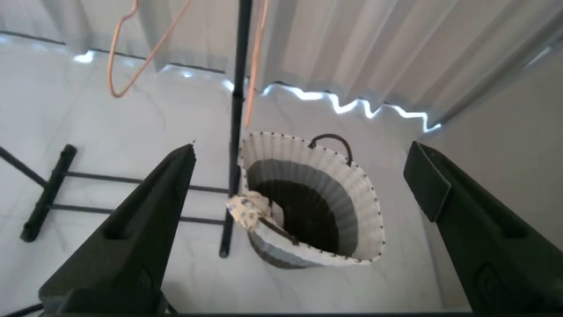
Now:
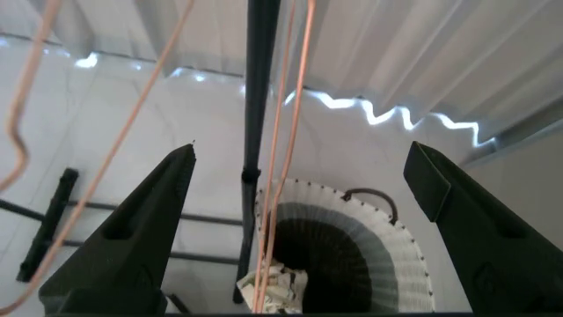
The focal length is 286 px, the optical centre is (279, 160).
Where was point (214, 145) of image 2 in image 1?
[200, 128]
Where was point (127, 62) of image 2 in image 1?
[121, 59]
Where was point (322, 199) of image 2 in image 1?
[293, 151]
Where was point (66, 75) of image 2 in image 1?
[64, 69]
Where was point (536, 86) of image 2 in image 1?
[463, 76]
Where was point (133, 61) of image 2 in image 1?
[127, 58]
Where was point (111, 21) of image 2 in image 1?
[110, 21]
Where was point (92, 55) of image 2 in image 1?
[89, 52]
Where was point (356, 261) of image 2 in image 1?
[325, 214]
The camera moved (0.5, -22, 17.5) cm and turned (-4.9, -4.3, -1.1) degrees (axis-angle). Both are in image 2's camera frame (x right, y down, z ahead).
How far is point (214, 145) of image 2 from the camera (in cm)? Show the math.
Match in image 1: (200, 128)
Lens distortion: small
Without the rotation = (200, 128) rotated by (4.9, 4.3, 1.1) degrees = (223, 102)
Parallax in y = 102 - 145 = -43 px
Pixels from centre = 102 - 160 = -58 px
Depth = (focal length * move down - pixels from centre * move ahead) / parallax = (286 * (-22) - (-58) * 17.5) / (-43) = (-6292 - (-1015)) / (-43) = -5277 / (-43) = 122.7 cm
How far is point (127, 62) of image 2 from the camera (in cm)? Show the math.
Match in image 1: (121, 59)
Lens distortion: small
Without the rotation = (121, 59) rotated by (4.9, 4.3, 1.1) degrees = (145, 32)
Parallax in y = 32 - 62 = -30 px
Pixels from centre = 32 - 160 = -128 px
Depth = (focal length * move down - pixels from centre * move ahead) / parallax = (286 * (-22) - (-128) * 17.5) / (-30) = (-6292 - (-2240)) / (-30) = -4052 / (-30) = 135.1 cm
